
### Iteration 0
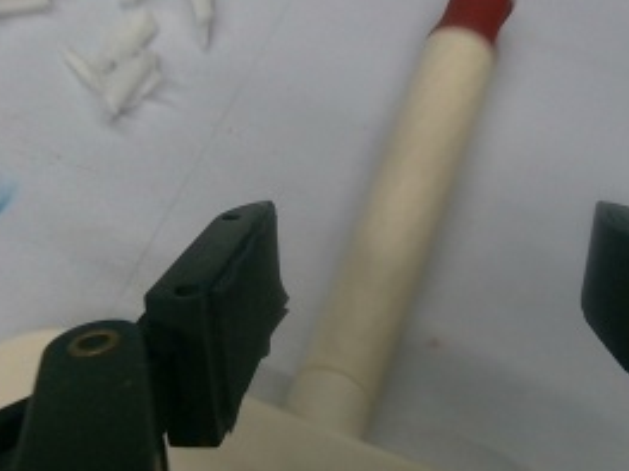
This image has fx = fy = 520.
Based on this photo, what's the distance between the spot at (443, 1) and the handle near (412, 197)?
about 0.085m


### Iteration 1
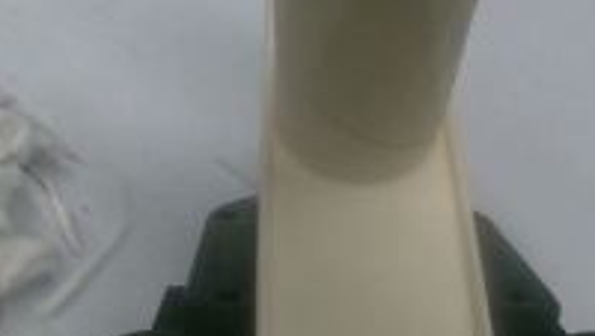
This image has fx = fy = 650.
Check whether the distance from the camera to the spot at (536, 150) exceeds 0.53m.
no

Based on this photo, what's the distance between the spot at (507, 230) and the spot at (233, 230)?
about 0.125m

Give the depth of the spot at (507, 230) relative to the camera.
about 0.199m


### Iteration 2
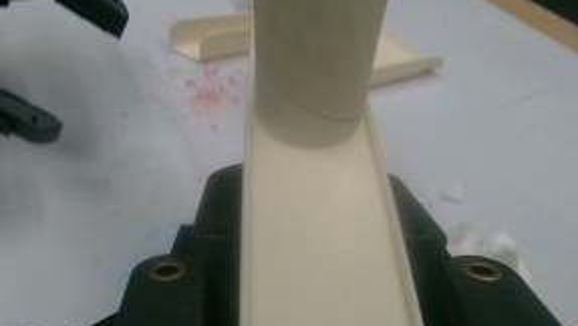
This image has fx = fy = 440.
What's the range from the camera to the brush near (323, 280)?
about 0.075m

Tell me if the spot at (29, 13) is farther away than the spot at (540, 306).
yes

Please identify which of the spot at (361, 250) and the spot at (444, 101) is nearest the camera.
the spot at (361, 250)

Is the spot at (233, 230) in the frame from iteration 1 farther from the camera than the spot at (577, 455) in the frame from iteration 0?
no

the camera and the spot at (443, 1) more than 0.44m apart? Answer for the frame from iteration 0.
no

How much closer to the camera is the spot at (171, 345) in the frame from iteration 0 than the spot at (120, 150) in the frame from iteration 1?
0.116m

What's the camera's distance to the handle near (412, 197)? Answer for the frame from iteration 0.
about 0.147m

